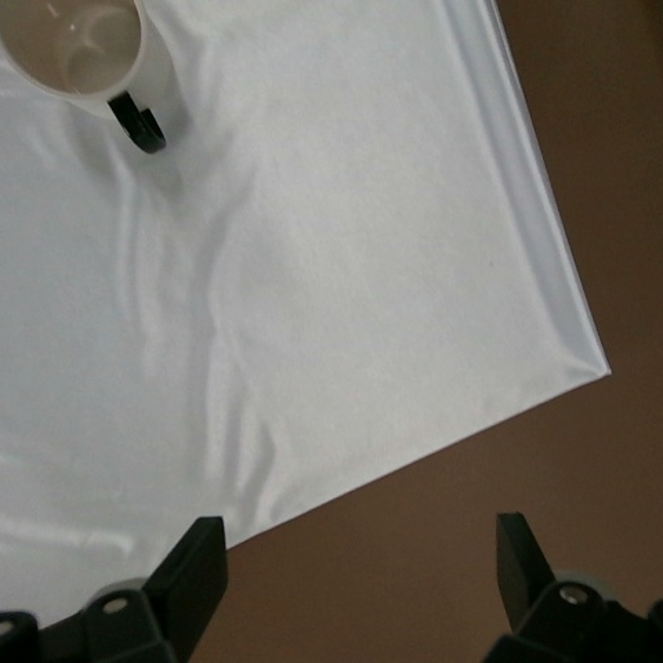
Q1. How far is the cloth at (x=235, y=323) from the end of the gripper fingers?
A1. About 348 millimeters.

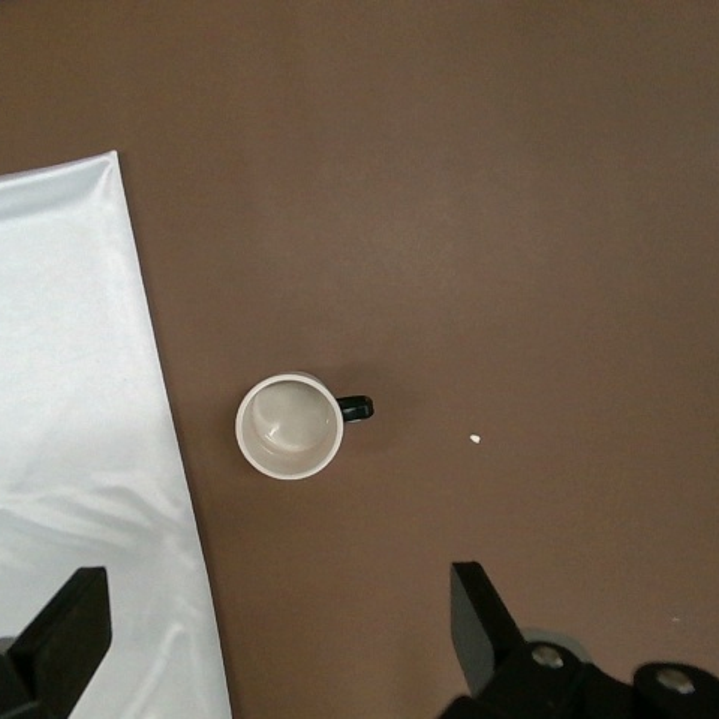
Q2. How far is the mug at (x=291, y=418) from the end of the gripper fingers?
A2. About 430 millimeters.

